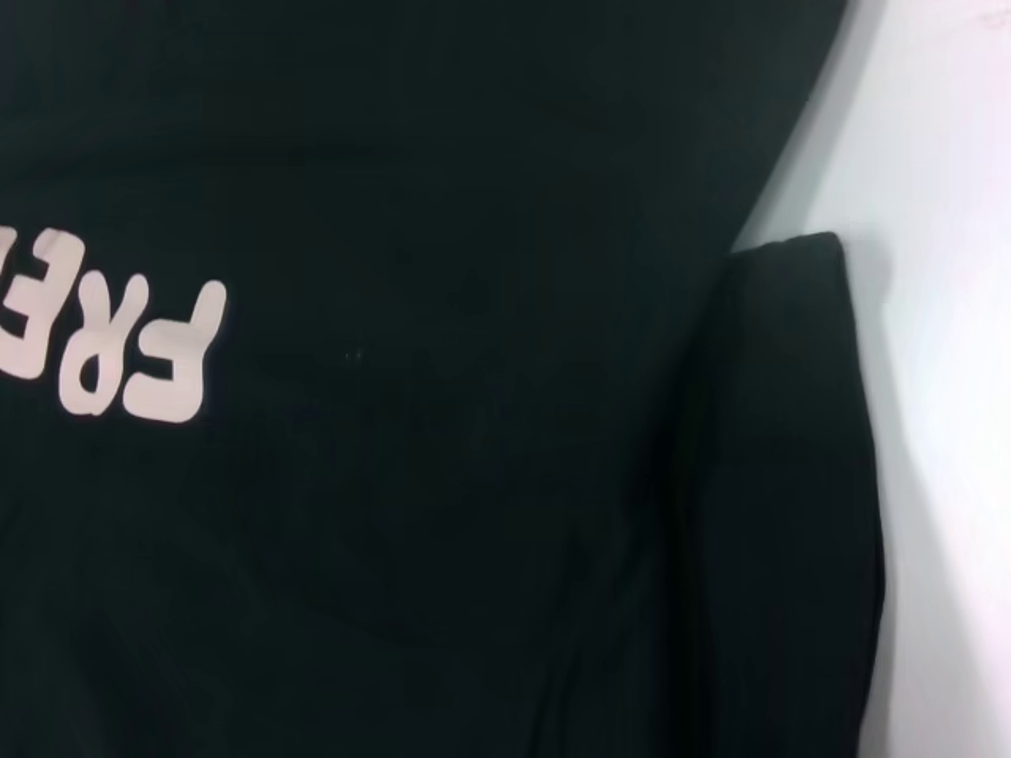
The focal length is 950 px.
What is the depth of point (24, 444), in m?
0.33
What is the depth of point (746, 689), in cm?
19.9
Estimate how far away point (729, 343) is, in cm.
21.9
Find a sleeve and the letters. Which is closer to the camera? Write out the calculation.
Sleeve: at (790, 472), depth ≈ 20.5 cm
Letters: at (187, 351), depth ≈ 30.1 cm
Depths: 20.5 < 30.1
Closer: sleeve
